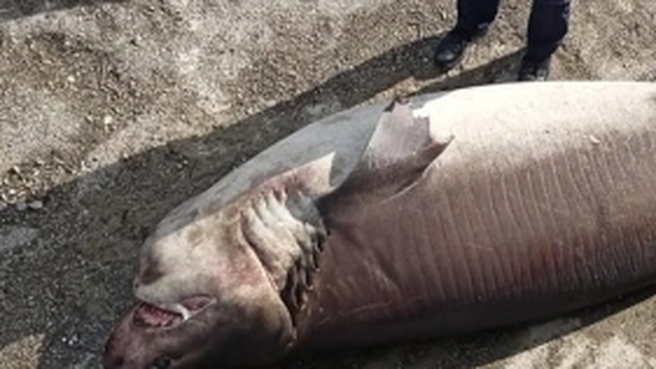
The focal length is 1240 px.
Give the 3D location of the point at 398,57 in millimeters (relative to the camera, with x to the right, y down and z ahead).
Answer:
(315, -574, 5561)

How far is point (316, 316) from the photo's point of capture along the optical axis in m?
4.53

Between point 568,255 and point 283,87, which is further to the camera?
point 283,87

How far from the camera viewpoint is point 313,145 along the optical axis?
15.7 feet

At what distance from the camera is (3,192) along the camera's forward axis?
17.0 feet

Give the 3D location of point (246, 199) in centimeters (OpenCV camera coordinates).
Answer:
(-30, 5, 466)

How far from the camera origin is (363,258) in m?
4.48

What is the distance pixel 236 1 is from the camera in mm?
5717

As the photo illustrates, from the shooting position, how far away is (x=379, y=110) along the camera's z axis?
193 inches

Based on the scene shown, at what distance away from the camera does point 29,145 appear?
530cm

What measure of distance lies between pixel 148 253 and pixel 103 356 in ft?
1.34

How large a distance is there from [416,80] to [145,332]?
1709 millimetres

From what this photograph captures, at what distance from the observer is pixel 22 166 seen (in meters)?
5.25

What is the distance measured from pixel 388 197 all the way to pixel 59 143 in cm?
158

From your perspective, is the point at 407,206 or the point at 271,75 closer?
the point at 407,206

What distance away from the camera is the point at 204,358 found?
456 cm

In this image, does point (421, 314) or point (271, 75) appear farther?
point (271, 75)

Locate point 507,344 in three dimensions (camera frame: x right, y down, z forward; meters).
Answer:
(0.70, 0.62, 4.82)

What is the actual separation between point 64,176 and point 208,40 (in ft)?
2.94

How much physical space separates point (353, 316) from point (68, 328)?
1.13 metres

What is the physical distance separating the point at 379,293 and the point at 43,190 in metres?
1.56
